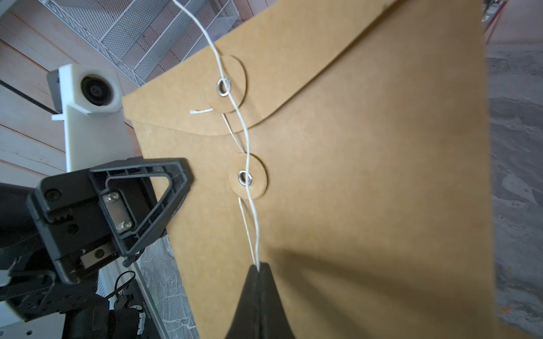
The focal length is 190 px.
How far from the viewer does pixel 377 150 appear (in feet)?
0.220

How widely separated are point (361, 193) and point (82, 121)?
18.8cm

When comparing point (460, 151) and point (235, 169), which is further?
point (235, 169)

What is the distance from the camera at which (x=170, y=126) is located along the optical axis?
0.379ft

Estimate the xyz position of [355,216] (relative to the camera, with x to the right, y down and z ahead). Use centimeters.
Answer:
(3.8, 1.9, 7.7)

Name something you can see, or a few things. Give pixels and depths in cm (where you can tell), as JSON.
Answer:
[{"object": "white string", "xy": [248, 146]}, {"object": "bag", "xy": [366, 175], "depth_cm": 7.1}]

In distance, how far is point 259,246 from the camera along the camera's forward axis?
10.6 centimetres

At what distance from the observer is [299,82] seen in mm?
75

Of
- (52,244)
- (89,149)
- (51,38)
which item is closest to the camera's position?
(52,244)

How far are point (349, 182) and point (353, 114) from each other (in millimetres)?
24

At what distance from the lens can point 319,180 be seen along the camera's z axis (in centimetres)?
8.1

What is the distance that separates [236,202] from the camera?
10.8 centimetres

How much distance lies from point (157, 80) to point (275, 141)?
7.9 cm

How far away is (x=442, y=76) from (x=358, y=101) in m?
0.022

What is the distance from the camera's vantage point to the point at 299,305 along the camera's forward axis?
9.9cm

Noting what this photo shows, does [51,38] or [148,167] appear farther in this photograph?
[51,38]

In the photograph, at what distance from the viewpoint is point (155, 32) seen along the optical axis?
0.490 meters

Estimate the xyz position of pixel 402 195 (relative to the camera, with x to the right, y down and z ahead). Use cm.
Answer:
(5.0, 0.9, 6.6)
